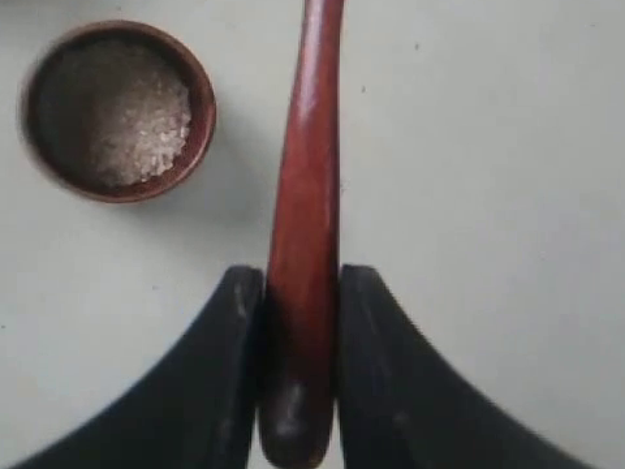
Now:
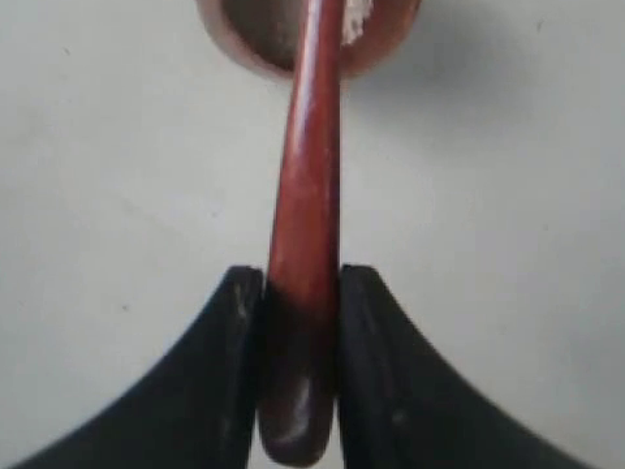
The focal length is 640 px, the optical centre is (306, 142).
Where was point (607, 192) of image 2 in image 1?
hidden
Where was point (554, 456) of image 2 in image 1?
on the gripper
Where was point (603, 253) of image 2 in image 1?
hidden
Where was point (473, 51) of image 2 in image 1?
hidden
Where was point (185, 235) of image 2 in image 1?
out of view
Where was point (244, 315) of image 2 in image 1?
on the gripper
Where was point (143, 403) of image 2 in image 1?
on the gripper
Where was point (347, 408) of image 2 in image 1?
on the gripper
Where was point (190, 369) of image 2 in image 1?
on the gripper
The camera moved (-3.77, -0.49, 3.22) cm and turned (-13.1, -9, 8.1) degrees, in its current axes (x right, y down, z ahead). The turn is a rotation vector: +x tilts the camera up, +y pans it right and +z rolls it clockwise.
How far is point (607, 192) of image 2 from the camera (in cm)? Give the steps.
Same point in image 1: hidden, so can't triangulate
Depth by eye ≈ 32.0 cm
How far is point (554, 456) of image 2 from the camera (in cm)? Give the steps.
Same point in image 1: it moves with the camera, so can't triangulate
Depth by eye ≈ 6.4 cm
